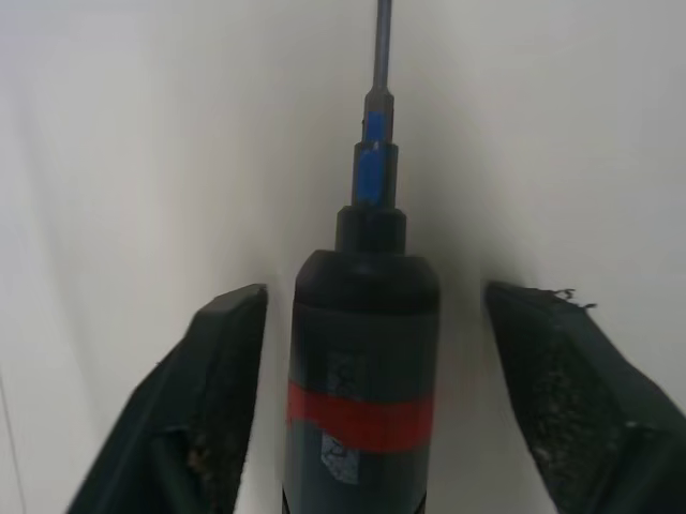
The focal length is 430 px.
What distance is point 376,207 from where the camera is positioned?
3.41 inches

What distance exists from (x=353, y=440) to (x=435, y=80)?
3.14 inches

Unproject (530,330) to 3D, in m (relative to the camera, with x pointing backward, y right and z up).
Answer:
(-0.079, 0.035, -0.014)

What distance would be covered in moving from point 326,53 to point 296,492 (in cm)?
9.8

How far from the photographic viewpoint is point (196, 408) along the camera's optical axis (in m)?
0.06

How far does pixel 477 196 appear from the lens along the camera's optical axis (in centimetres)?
9.9

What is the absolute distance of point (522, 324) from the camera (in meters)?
0.08

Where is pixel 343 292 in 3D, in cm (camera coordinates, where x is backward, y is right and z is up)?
(-8.0, 0.0, -0.7)

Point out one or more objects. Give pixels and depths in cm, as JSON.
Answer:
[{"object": "electric screwdriver", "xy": [362, 375], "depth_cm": 7.8}]

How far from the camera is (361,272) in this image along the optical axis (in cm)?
8.1

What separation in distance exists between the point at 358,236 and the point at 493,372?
0.05m

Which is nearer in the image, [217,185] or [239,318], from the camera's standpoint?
[239,318]

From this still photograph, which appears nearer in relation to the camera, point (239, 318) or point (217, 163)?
point (239, 318)

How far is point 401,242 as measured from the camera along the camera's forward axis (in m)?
0.09

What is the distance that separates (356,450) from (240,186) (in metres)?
0.07

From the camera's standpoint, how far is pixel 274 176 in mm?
109

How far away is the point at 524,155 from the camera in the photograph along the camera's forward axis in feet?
0.32
